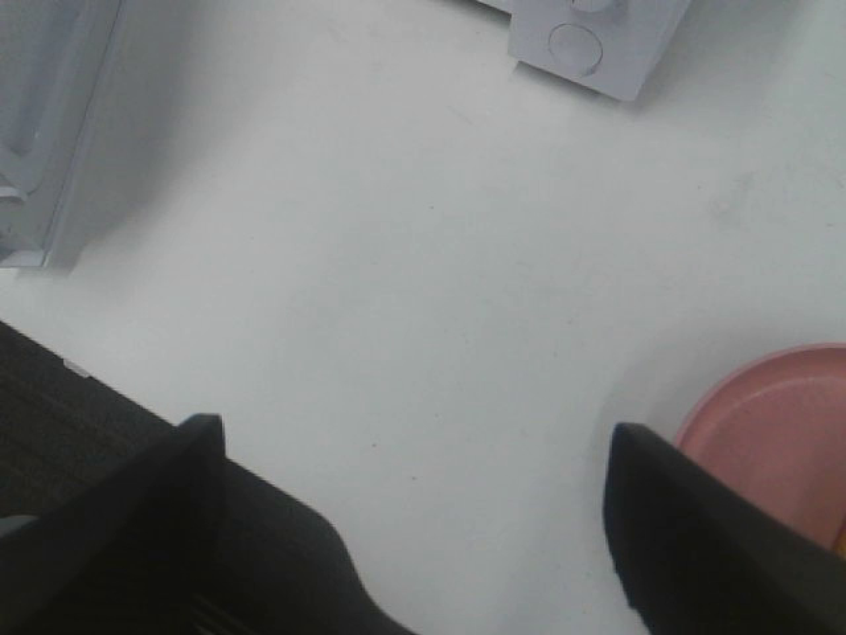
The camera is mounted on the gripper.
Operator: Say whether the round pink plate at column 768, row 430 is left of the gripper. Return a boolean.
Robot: False
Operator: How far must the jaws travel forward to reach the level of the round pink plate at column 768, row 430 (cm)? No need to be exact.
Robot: 20
